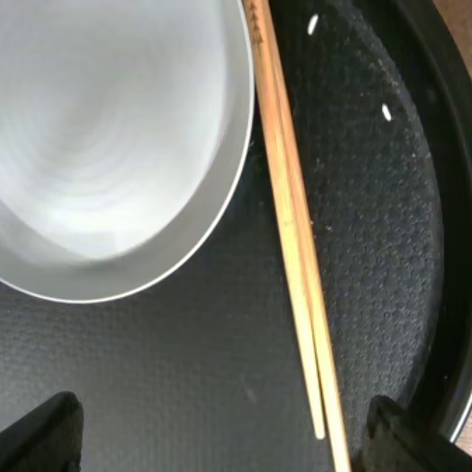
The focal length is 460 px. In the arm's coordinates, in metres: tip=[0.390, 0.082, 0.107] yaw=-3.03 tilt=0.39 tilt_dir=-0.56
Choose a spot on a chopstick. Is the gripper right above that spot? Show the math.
Chopstick: pixel (290, 203)
Going straight down, the gripper lands at: (296, 291)
Error right in the image: about -0.003 m
Error up in the image: about 0.037 m
Image right, in the arm's axes = (cos(yaw), sin(yaw)) = (cos(-3.03), sin(-3.03)) = (-0.994, -0.111)
Image up, in the arm's axes = (-sin(yaw), cos(yaw)) = (0.111, -0.994)
Move = error right * image right + error up * image up = -0.003 * (-0.994, -0.111) + 0.037 * (0.111, -0.994) = (0.007, -0.036) m
Target = tip + move = (0.390, 0.082) + (0.007, -0.036) = (0.397, 0.046) m
Distance to move = sqrt(0.007^2 + (-0.036)^2) = 0.037 m
Lined up (within 0.02 m)? 0.037 >= 0.02, so no
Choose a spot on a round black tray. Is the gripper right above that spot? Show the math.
Round black tray: pixel (175, 359)
Going straight down, the gripper lands at: (296, 291)
Error right in the image: about -0.059 m
Error up in the image: about -0.044 m
Image right, in the arm's axes = (cos(yaw), sin(yaw)) = (cos(-3.03), sin(-3.03)) = (-0.994, -0.111)
Image up, in the arm's axes = (-sin(yaw), cos(yaw)) = (0.111, -0.994)
Move = error right * image right + error up * image up = -0.059 * (-0.994, -0.111) + (-0.044) * (0.111, -0.994) = (0.054, 0.050) m
Target = tip + move = (0.390, 0.082) + (0.054, 0.050) = (0.444, 0.132) m
Distance to move = sqrt(0.054^2 + 0.050^2) = 0.074 m
Lined up (within 0.02 m)? 0.074 >= 0.02, so no
